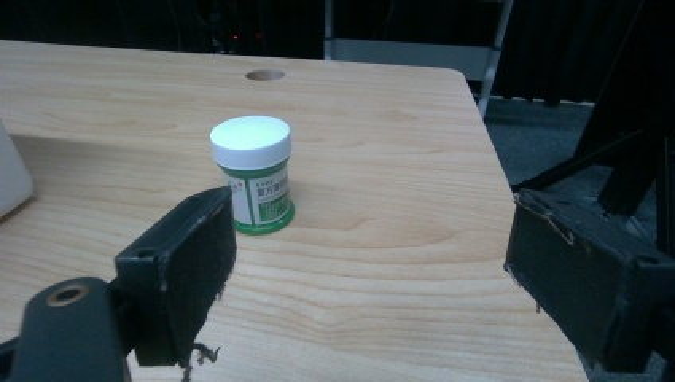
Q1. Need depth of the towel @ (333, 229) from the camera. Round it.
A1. No towel visible.

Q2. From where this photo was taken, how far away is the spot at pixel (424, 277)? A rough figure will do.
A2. 169 millimetres.

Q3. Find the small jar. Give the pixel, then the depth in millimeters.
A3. (253, 174), 172 millimetres

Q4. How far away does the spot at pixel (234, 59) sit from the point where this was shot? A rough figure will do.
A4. 494 millimetres.

